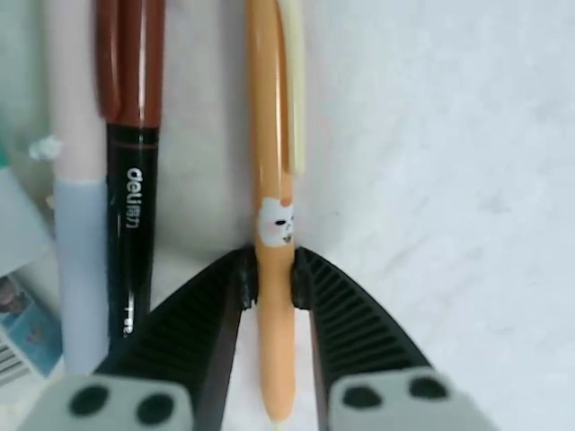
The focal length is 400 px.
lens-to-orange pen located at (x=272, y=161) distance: 12 cm
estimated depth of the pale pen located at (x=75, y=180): 11 cm
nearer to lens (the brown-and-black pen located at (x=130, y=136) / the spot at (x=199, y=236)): the brown-and-black pen located at (x=130, y=136)
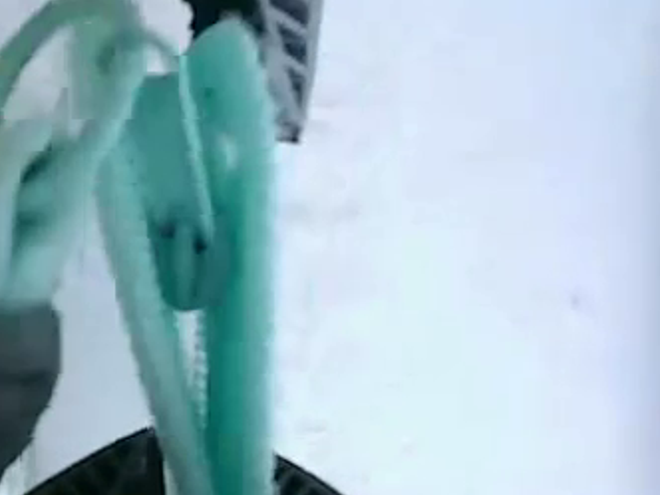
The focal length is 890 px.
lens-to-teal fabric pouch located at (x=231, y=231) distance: 12 cm
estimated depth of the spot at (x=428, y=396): 41 cm
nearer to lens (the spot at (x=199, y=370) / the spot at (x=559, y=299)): the spot at (x=199, y=370)
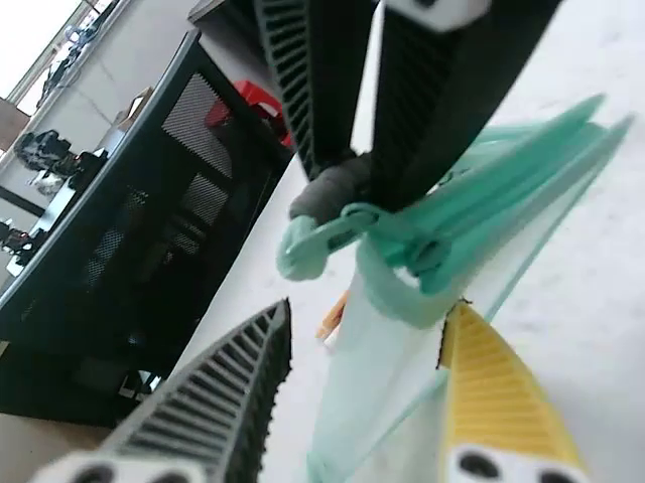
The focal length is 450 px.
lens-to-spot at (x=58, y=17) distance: 230 cm
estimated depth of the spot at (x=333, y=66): 12 cm
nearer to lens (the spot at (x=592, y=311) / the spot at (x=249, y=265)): the spot at (x=592, y=311)
